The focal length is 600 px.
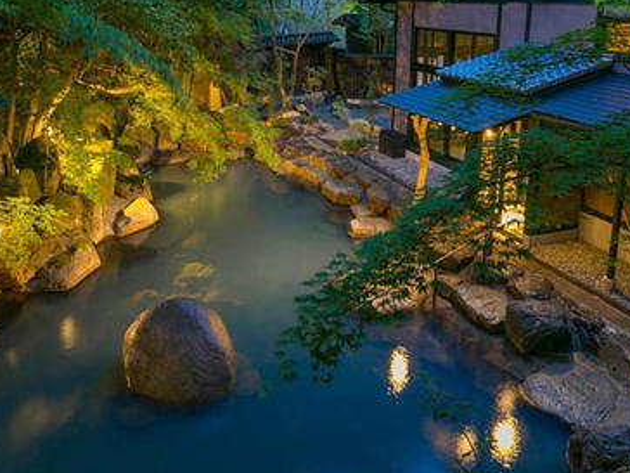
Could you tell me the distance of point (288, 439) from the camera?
839cm

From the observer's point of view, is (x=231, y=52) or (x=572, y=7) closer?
(x=572, y=7)

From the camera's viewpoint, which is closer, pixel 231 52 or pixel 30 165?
pixel 30 165

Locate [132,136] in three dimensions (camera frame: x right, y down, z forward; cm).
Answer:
(-565, -318, 1840)

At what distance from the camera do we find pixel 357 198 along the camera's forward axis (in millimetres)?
15665

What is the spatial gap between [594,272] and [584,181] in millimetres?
6712

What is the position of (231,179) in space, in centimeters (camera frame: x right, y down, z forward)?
(-257, -184, 1838)

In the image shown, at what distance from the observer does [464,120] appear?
893cm

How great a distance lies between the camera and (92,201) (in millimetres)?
12790

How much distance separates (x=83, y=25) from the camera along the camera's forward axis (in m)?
6.71

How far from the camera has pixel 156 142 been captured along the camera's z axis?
63.7ft

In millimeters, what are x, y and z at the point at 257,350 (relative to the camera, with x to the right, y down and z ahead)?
(-931, 1778, 10054)

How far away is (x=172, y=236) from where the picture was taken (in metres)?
14.3

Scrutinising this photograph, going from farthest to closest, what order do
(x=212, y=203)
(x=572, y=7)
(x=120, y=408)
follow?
(x=212, y=203) > (x=572, y=7) > (x=120, y=408)

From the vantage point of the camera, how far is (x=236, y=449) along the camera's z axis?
27.0 ft

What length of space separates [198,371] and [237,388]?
70cm

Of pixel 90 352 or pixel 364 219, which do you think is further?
pixel 364 219

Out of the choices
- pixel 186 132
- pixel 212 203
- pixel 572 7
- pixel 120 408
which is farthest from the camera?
pixel 212 203

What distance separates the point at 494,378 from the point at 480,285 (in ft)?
6.75

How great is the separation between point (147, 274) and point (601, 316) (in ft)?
27.6

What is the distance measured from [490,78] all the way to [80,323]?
8.27 m

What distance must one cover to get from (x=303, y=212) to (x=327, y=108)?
9.47m

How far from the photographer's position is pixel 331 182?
16440mm
